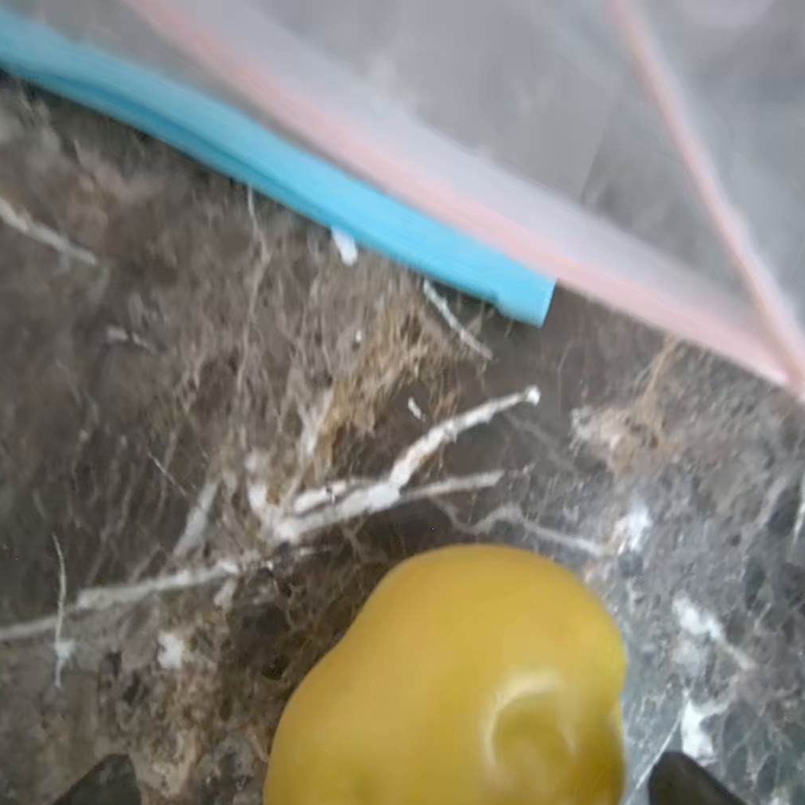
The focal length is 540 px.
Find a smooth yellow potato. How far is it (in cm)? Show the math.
Location: (446, 762)
Endpoints: (271, 751), (622, 751)
Apparent size = 622 - 271 = 351 px
Physical size ≈ 6.7 cm
Depth = focal length * physical size / apparent size = 540 * 6.7 / 351 = 10.3 cm
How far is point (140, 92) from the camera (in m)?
0.15
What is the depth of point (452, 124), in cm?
16.0
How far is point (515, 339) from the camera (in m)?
0.15
